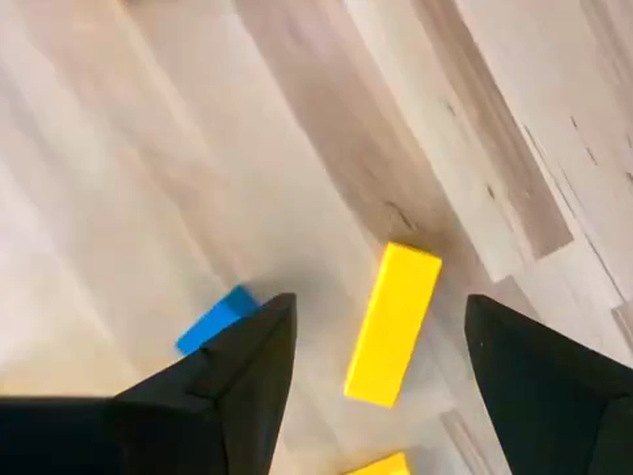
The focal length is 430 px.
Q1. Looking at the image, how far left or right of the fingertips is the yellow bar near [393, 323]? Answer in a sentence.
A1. The side offset from the fingertips to the yellow bar near [393, 323] works out to 0.9 cm to the right.

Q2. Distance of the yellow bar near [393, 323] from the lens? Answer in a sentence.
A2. From where the picture was taken, the yellow bar near [393, 323] is about 19.2 cm away.

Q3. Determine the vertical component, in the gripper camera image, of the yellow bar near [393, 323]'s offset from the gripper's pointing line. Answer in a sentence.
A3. The end-effector-frame vertical offset from the gripper line to the yellow bar near [393, 323] comes out to 4.5 cm down.

